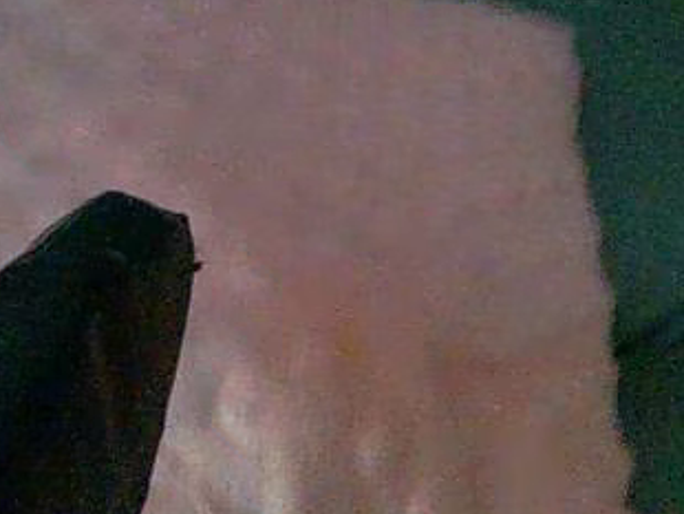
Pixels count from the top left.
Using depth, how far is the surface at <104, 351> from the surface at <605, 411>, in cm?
Approximately 15.9 centimetres.
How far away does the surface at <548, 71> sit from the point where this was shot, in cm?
Approximately 29.2 centimetres.
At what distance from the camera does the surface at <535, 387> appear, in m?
Approximately 0.198 metres.
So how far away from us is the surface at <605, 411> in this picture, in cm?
Approximately 20.8 centimetres.
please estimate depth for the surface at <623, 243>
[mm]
Approximately 306 millimetres.
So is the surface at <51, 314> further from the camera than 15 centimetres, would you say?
No.
